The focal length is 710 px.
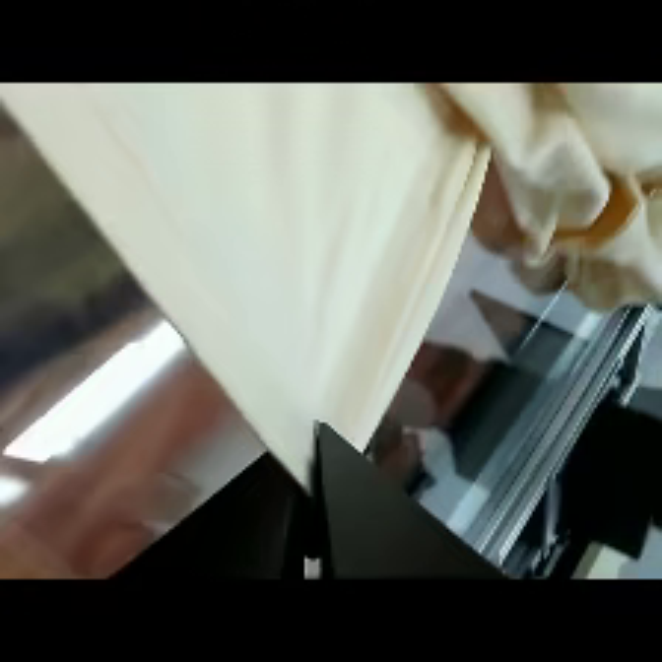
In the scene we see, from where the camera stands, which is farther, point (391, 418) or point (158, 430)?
point (391, 418)

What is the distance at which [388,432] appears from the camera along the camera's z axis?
38.7 cm

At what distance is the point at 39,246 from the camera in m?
0.176

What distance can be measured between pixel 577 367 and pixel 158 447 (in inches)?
17.81

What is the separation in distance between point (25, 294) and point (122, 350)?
3.8 cm

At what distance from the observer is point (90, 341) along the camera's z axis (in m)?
0.200

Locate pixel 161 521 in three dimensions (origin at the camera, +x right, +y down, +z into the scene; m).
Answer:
(-0.053, 0.064, 0.253)

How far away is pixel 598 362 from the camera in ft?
2.036

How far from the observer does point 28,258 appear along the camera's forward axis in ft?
0.576

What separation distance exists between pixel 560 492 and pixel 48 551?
1.617 feet

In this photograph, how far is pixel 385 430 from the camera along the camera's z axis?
0.383 m

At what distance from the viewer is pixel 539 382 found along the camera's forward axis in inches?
20.26

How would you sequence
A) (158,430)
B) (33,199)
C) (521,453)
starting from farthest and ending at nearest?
(521,453) → (158,430) → (33,199)

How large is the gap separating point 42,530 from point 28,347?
6.1 centimetres

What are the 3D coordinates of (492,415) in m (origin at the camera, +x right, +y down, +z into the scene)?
(0.123, 0.049, 0.478)

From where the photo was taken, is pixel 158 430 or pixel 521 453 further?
pixel 521 453

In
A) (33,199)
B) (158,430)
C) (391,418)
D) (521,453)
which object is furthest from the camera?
(521,453)

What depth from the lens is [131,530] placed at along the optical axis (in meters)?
0.243

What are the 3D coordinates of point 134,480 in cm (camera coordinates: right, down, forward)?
(-5.8, 4.6, 23.5)

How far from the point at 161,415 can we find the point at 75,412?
0.034 metres

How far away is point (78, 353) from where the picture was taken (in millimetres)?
199

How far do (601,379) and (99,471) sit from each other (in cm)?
50.4

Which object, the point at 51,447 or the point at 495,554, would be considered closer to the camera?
the point at 51,447
